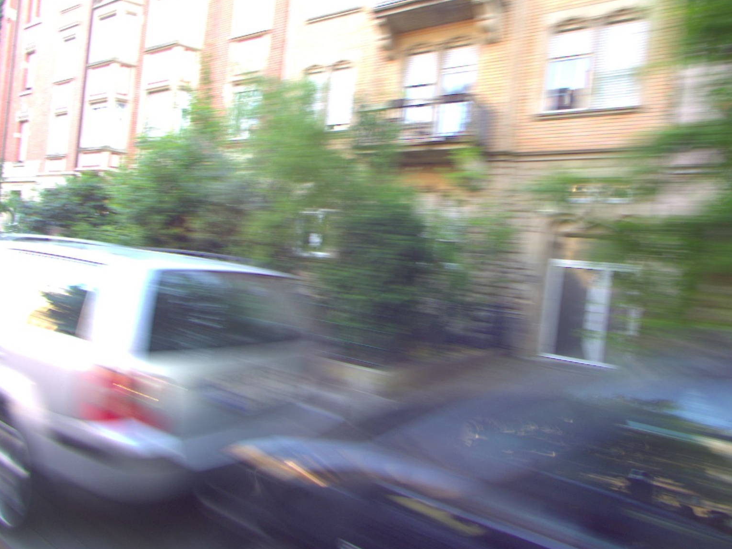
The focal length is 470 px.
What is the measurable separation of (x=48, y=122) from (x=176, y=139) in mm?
20669

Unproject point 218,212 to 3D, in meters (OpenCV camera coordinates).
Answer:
(-2.34, -0.94, 7.74)

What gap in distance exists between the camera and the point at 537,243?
35.3 ft

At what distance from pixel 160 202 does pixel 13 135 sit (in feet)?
82.6

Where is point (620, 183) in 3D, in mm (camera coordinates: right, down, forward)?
(2133, -730, 3883)

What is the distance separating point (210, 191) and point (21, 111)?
25.8 metres

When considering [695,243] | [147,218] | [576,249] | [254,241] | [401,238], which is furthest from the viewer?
[576,249]

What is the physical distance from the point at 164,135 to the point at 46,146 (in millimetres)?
21063

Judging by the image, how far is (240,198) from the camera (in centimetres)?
773

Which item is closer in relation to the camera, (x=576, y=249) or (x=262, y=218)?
(x=262, y=218)

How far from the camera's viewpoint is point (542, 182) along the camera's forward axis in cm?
384

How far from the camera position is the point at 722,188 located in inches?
155

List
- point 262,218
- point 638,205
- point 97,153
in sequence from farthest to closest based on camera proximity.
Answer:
point 97,153
point 262,218
point 638,205

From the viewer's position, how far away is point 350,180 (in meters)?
7.31

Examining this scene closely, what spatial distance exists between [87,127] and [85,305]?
22.4 m

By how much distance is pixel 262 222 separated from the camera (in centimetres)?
693

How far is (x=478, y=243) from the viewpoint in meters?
9.90

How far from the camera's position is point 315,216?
20.7ft

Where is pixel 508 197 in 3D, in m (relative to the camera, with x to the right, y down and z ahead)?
(3.41, -1.76, 11.17)

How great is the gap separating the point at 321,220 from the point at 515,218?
5754mm

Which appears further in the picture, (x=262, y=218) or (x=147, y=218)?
(x=147, y=218)

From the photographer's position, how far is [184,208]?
835 cm

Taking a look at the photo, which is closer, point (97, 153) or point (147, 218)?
point (147, 218)
